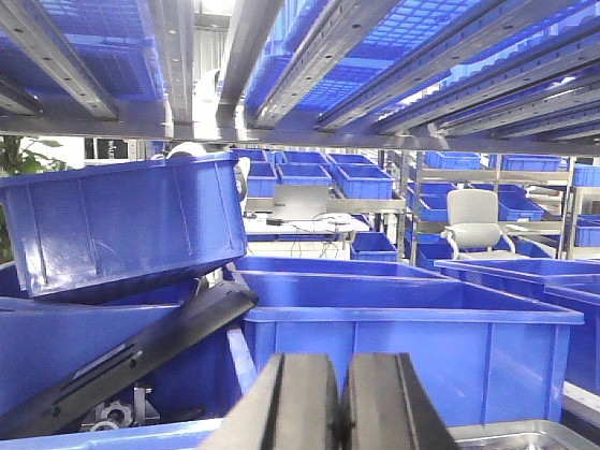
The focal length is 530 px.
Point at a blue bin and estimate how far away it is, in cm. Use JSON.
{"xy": [111, 231], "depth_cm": 78.8}
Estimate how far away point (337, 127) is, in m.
1.18
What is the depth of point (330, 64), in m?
0.67
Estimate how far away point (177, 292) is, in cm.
92.3
